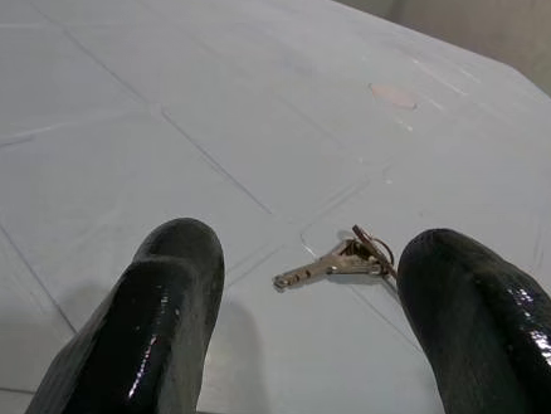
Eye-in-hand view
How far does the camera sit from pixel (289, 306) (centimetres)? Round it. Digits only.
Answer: 20
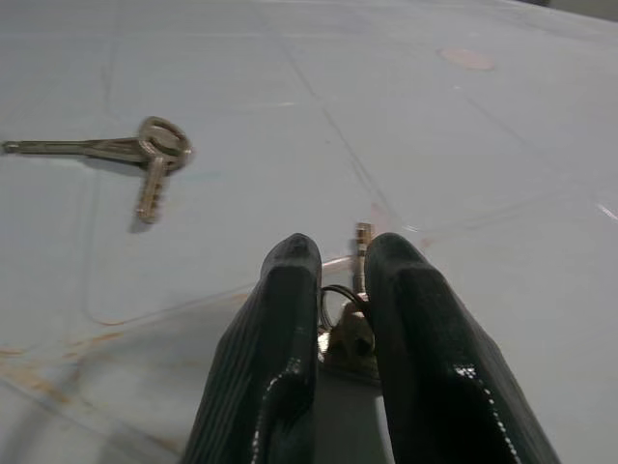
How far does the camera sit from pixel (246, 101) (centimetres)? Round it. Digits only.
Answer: 22
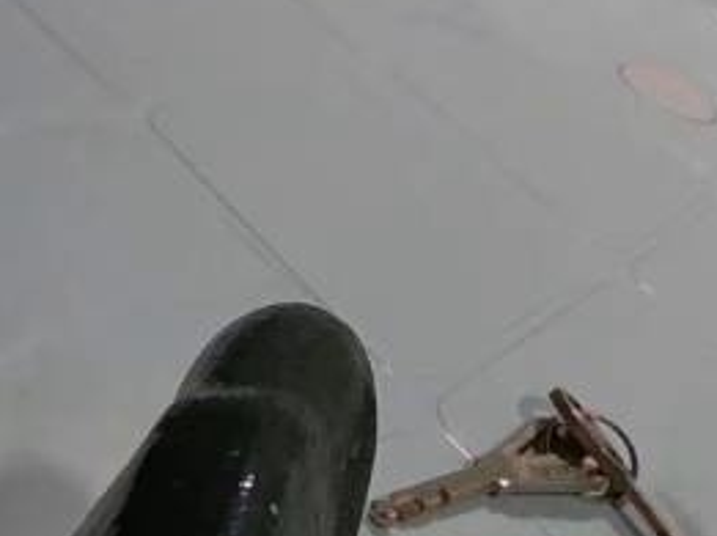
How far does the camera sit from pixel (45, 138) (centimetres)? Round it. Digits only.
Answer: 28
